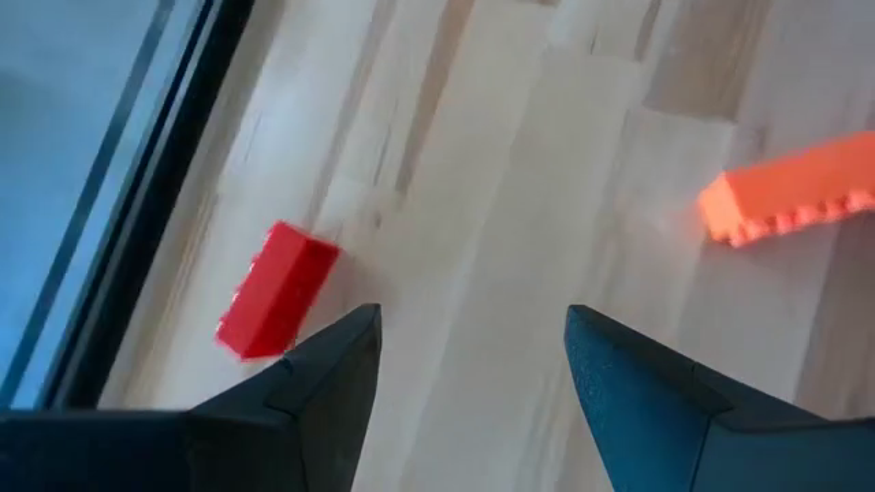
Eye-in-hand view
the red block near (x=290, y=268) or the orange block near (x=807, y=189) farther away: The red block
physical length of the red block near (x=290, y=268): 2.4 inches
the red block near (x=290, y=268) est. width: 1.3 inches
